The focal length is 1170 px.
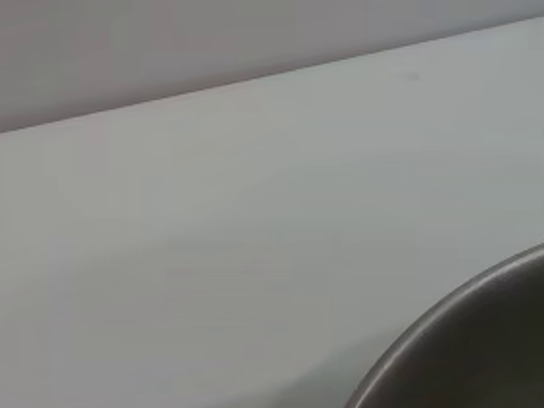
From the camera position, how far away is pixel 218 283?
0.351m

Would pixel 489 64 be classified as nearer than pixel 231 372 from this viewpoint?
No

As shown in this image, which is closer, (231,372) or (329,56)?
(231,372)

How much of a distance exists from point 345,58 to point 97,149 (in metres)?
0.100

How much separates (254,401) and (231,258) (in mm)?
51

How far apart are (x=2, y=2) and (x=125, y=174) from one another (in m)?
0.067

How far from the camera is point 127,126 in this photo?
394 millimetres

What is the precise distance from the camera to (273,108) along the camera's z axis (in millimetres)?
404

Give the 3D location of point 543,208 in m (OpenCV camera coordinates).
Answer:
(0.084, 0.002, 0.377)

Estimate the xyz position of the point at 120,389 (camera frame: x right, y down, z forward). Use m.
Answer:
(-0.042, 0.052, 0.323)

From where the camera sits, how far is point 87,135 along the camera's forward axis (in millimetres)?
390

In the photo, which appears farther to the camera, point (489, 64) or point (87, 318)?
point (489, 64)

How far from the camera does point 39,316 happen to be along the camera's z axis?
0.338 m

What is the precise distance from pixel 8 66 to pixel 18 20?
20 mm

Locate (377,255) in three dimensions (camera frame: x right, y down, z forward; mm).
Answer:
(32, 16, 362)

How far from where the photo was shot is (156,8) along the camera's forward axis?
37.7cm

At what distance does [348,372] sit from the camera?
1.090 ft

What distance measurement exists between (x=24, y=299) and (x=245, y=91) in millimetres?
115

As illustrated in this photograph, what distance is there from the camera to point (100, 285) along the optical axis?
0.347 m

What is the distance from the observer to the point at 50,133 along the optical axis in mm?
389

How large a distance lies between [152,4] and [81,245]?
0.082m
